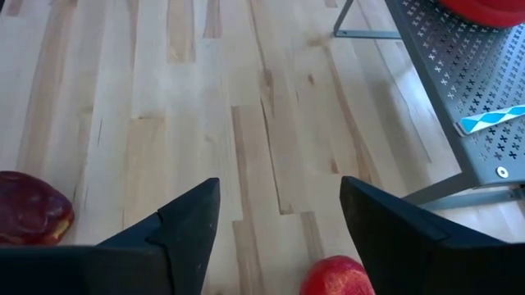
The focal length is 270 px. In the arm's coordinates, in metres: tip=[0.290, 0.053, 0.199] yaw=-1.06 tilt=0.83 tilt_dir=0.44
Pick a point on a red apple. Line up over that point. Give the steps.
Red apple: pixel (338, 277)
Where the gripper would land: (255, 247)
Error right in the image ~ 0.070 m
Error up in the image ~ -0.030 m
Image right, in the arm's axes = (cos(yaw), sin(yaw)) = (cos(-1.06), sin(-1.06)) = (0.489, -0.872)
Image up, in the arm's axes = (-sin(yaw), cos(yaw)) = (0.872, 0.489)
Move = error right * image right + error up * image up = 0.070 * (0.489, -0.872) + (-0.030) * (0.872, 0.489) = (0.008, -0.076) m
Goal = tip + move = (0.290, 0.053) + (0.008, -0.076) = (0.298, -0.023) m
Distance to move = sqrt(0.008**2 + (-0.076)**2) = 0.076 m
Lined up before the move (within 0.02 m)? 0.076 >= 0.02, so no
